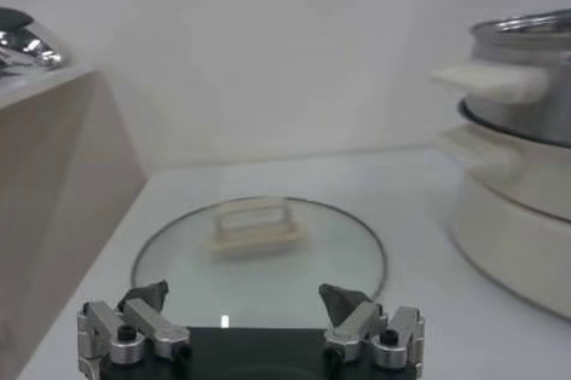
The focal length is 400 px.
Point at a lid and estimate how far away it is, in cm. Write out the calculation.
Position in the image: (260, 258)
Edges: (134, 262), (386, 262)
Apparent span = 386 - 134 = 252 px
Actual span ≈ 28.1 cm
Depth = focal length × actual span / apparent span = 400 × 28.1 / 252 = 44.6 cm
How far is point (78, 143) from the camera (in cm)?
74.0
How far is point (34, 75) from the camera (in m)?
0.554
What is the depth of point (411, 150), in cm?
68.1
